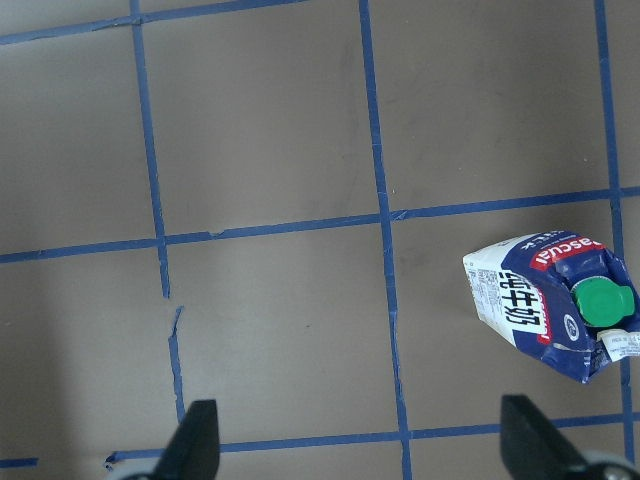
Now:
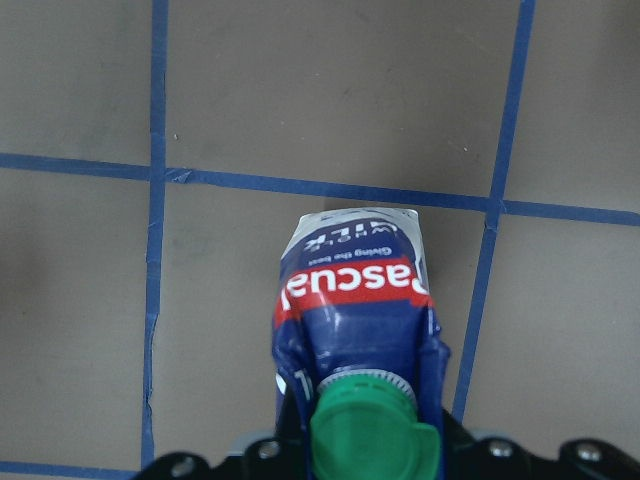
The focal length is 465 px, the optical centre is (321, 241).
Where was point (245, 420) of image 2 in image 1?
[468, 379]
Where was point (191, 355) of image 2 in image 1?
[423, 337]
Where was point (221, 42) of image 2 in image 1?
[414, 128]
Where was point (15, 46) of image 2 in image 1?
[290, 157]
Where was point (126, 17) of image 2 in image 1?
[354, 126]
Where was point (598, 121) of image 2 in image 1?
out of view
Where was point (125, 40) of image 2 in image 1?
[355, 140]
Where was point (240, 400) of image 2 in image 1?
[462, 365]
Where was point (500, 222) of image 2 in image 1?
[621, 203]
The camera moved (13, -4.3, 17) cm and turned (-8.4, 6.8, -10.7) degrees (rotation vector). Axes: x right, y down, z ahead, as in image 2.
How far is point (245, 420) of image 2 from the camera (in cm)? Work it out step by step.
Match in image 1: (468, 379)
Lens distortion: small
Without the rotation = (468, 379) rotated by (8.4, -6.8, 10.7) degrees = (385, 323)
Disparity in x = 385 - 245 = 140 px
Pixels from centre = 385 - 321 = 64 px
Depth = (focal length · move right - pixels from centre · move ahead) / disparity = (465 · 13 - 64 · 17) / 140 = (6045 - 1088) / 140 = 4957 / 140 = 35.4 cm
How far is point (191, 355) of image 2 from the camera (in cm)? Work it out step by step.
Match in image 1: (423, 337)
Lens distortion: small
Without the rotation = (423, 337) rotated by (8.4, -6.8, 10.7) degrees = (353, 278)
Disparity in x = 353 - 191 = 162 px
Pixels from centre = 353 - 321 = 32 px
Depth = (focal length · move right - pixels from centre · move ahead) / disparity = (465 · 13 - 32 · 17) / 162 = (6045 - 544) / 162 = 5501 / 162 = 34.0 cm
